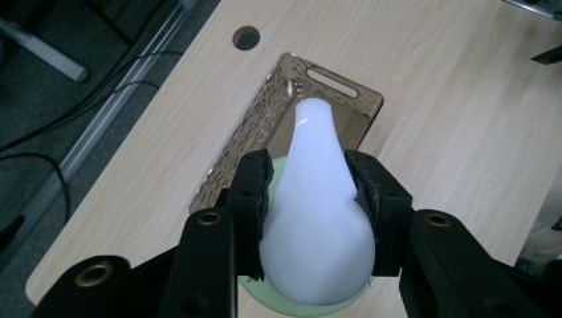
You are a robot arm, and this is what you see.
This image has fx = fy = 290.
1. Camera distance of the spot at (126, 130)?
1.20 m.
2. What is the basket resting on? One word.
Table
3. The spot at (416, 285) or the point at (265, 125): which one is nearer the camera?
The spot at (416, 285).
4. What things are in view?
In view are a black gripper, a white bottle-shaped object, a translucent brown basket, a round pale green item, a wooden table and some black cables.
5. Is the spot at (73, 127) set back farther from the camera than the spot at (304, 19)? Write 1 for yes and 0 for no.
1
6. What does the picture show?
A black gripper holds a smooth white object, wide at one end and narrow at the other, above a table with a translucent brown basket on it.
